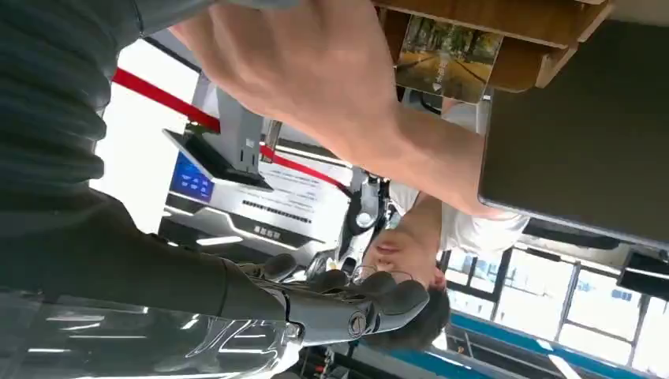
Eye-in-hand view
Between point (x=368, y=202) and the card at pixel (x=450, y=55), the one more in the foreground is the card at pixel (x=450, y=55).
Between point (x=427, y=67) and point (x=236, y=255), the one more in the foreground is point (x=427, y=67).
Between point (x=459, y=48) and point (x=241, y=208), the one more in the foreground is point (x=459, y=48).
Looking through the camera, point (x=265, y=200) is about 8.0 m away.
A string stretched from the card at pixel (x=450, y=55) to point (x=368, y=202) would measure 1.7 m.
Measured from the camera, point (x=242, y=196) is 8.2 m away.
